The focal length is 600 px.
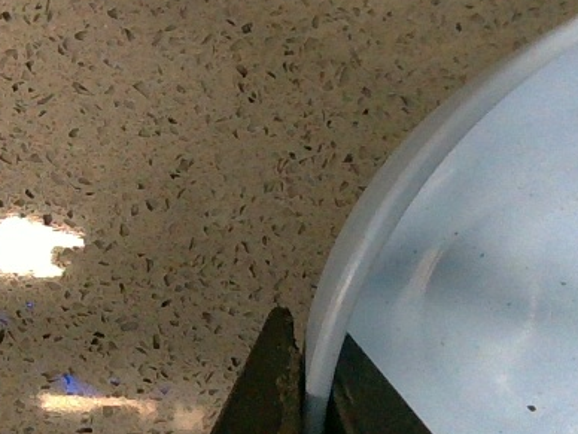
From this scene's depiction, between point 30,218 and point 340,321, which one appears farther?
point 30,218

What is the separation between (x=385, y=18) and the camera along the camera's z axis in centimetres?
14.3

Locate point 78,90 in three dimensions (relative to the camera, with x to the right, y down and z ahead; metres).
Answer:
(-0.046, -0.028, 0.127)

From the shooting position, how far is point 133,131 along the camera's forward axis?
0.131m

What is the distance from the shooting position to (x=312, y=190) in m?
0.143

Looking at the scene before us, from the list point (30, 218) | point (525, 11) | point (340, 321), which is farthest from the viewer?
point (525, 11)

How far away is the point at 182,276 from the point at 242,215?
2.0 centimetres

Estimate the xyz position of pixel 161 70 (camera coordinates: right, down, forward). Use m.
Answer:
(-0.028, -0.033, 0.131)

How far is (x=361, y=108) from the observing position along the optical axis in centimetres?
14.4

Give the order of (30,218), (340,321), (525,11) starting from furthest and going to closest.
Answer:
(525,11) → (30,218) → (340,321)

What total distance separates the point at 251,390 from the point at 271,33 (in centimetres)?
8.8

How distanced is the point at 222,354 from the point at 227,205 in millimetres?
36

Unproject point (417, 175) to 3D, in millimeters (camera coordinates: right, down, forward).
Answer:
(16, -5, 76)

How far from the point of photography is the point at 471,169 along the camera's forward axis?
4.64 inches

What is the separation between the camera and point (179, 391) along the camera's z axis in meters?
0.141

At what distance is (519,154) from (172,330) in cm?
8.5

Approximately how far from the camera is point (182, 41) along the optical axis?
132 mm

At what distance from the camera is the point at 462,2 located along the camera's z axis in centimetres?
14.7

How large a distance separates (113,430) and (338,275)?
8.8cm

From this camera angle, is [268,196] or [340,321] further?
[268,196]

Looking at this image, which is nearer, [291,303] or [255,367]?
[255,367]

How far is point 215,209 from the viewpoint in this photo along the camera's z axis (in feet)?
0.453

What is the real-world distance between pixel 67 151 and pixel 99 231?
0.019m
